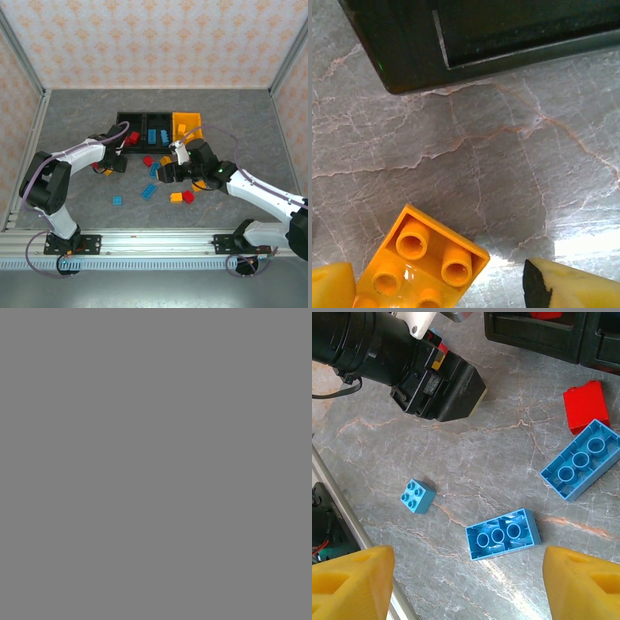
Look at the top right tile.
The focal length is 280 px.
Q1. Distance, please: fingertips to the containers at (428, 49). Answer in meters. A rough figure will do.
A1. The gap is 0.07 meters.

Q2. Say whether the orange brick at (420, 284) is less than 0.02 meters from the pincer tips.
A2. yep

